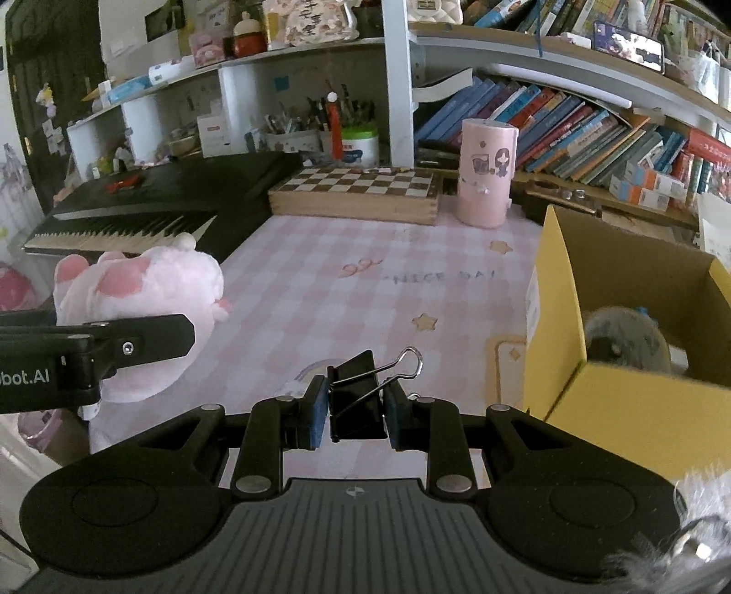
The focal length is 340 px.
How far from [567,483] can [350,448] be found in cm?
21.5

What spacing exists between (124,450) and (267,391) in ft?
0.79

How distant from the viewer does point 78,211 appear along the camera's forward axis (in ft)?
2.40

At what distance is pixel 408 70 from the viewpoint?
49.0 centimetres

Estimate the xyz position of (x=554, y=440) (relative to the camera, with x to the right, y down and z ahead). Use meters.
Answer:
(0.047, 0.032, 0.065)

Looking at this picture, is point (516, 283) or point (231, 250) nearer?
point (516, 283)

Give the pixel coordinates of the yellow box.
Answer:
(607, 397)

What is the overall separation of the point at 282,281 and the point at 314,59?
0.71m

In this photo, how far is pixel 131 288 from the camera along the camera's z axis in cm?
11.7

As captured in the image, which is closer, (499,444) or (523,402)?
(499,444)

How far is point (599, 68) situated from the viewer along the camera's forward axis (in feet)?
1.40

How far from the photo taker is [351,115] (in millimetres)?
743

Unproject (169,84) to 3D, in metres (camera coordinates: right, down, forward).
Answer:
(-0.482, -0.580, 0.670)

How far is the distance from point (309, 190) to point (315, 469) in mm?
444

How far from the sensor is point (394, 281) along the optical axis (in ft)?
1.34

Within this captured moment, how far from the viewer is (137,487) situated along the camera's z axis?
0.05 meters

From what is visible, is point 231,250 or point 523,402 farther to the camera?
point 231,250

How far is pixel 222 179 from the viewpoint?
0.64m
